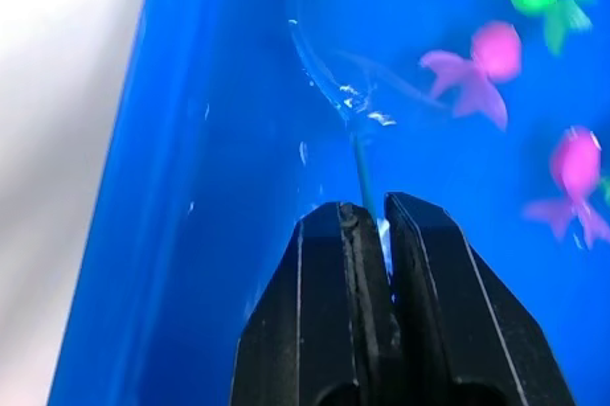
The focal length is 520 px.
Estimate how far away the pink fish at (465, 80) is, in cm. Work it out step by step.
Actual span ≈ 3.1 cm
Opposite edges: (457, 117), (477, 30)
Apparent span = √((477 − 457)² + (117 − 30)²) = 89 px
Depth = focal length × actual span / apparent span = 520 × 3.1 / 89 = 18.1 cm
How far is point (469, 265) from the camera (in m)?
0.07
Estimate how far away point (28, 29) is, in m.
0.16
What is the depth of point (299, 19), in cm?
15.2
